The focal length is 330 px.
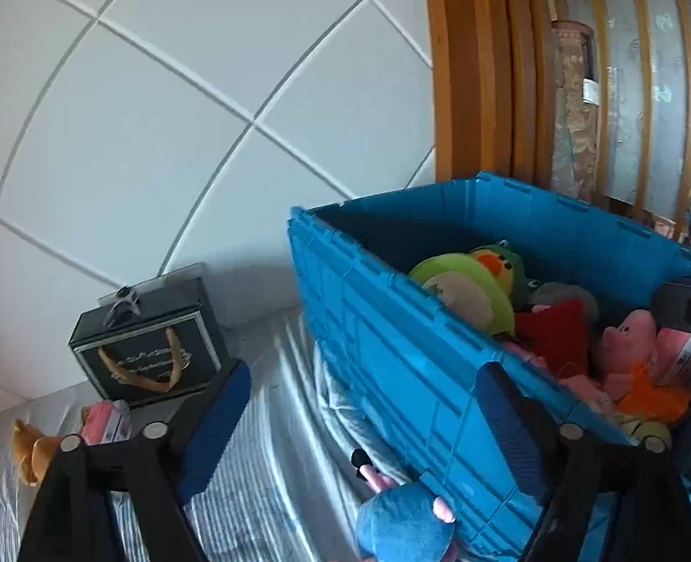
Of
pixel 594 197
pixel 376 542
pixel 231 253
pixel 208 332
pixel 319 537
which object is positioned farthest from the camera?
pixel 594 197

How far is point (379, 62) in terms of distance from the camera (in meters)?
0.63

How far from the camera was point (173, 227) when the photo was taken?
0.57 metres

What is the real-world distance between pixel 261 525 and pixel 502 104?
962mm

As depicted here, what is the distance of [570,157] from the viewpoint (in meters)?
0.90

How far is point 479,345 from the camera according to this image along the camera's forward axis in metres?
0.18

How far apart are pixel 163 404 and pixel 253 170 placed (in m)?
0.48

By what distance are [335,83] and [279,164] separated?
21.6 cm

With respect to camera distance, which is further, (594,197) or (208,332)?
(594,197)

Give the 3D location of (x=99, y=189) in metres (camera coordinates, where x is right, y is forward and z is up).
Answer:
(-0.453, 0.464, 0.164)

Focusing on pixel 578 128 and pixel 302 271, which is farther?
pixel 578 128

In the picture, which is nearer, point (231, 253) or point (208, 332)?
point (208, 332)

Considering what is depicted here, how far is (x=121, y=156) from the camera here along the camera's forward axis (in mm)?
465

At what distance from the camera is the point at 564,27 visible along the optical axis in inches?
27.92

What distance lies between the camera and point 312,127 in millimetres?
631

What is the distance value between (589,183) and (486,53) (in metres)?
0.71

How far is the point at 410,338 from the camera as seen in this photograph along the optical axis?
231 millimetres

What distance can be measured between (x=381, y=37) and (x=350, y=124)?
0.23m

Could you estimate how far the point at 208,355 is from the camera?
0.53m

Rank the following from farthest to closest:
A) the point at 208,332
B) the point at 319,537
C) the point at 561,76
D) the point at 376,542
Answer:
1. the point at 561,76
2. the point at 208,332
3. the point at 319,537
4. the point at 376,542

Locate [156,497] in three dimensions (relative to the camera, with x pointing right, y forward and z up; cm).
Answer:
(-4.1, 5.1, -4.7)

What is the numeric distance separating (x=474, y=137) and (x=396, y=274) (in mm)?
641

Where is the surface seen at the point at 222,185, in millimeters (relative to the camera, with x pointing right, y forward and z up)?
(-239, 590, 184)
